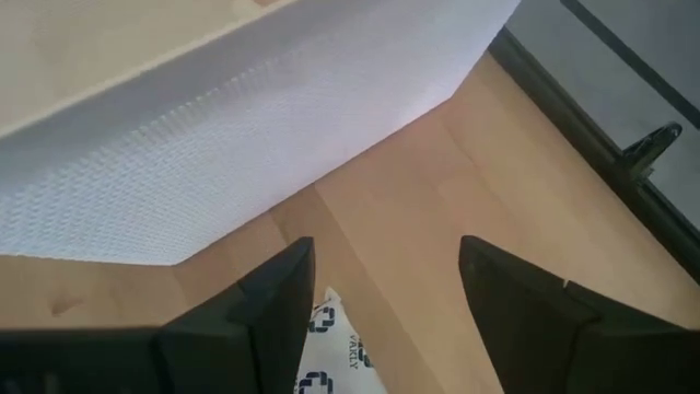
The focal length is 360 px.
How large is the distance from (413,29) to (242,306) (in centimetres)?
17.2

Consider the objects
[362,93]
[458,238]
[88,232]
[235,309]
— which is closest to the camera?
[235,309]

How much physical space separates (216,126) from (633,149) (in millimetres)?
383

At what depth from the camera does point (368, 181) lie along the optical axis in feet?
1.088

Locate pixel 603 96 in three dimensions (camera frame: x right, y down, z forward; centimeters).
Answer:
(26.6, -10.6, 36.7)

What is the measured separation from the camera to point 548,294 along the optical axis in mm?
68

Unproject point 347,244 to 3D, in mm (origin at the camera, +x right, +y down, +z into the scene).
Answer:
(-2, 41, 311)

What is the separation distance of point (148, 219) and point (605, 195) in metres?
0.384

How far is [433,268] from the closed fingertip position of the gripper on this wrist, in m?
0.212

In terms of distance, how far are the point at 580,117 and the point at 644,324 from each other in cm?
35.9

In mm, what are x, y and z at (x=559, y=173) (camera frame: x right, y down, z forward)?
(205, -24, 343)

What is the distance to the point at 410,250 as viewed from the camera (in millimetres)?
312

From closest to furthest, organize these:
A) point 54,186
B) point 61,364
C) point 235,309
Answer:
point 61,364
point 235,309
point 54,186

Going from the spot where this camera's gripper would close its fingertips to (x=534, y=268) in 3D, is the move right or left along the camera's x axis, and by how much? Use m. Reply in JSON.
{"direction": "right", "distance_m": 0.032}

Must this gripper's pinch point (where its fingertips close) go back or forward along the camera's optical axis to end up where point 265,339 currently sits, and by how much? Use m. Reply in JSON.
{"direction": "back", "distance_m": 0.038}

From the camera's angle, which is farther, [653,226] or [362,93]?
[653,226]

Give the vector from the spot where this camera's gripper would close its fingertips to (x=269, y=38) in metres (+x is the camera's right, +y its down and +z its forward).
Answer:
(-0.039, -0.076, 0.019)

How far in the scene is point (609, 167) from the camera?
335 mm

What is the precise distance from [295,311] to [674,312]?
0.365m

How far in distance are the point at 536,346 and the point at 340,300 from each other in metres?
0.235

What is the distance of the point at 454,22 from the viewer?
205mm

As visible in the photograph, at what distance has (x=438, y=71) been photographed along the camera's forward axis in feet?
0.874

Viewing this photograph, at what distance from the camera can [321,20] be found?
5.35 inches

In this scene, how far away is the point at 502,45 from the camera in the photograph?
15.12 inches

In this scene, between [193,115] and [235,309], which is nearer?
[235,309]

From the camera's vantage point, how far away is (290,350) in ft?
0.301

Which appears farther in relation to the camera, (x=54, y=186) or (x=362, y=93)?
(x=362, y=93)
